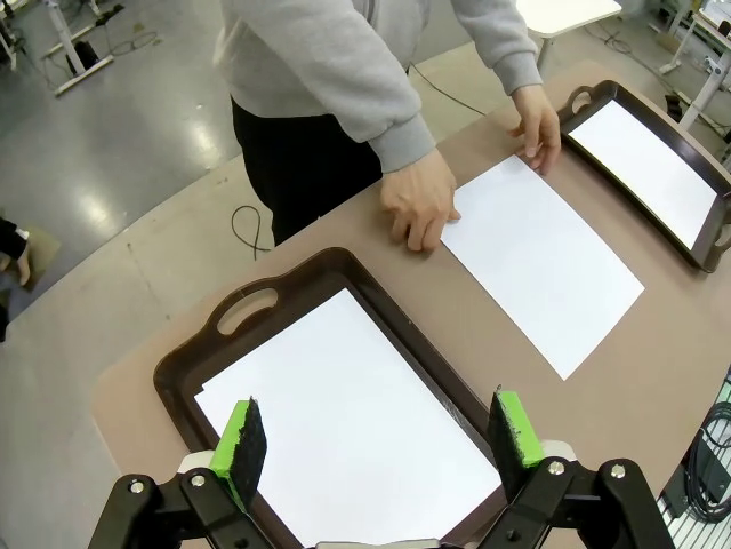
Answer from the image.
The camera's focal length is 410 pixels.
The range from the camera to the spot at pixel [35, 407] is 1263 mm.
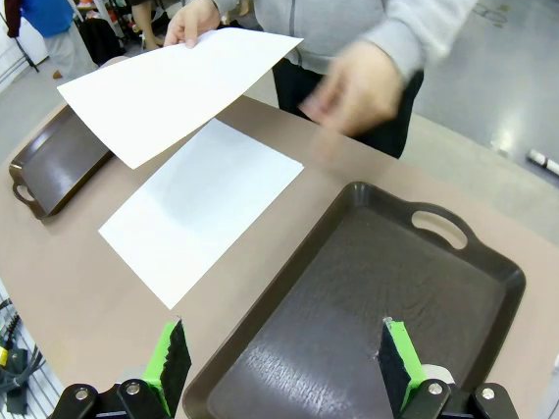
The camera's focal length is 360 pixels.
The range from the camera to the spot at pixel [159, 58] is 492 mm.
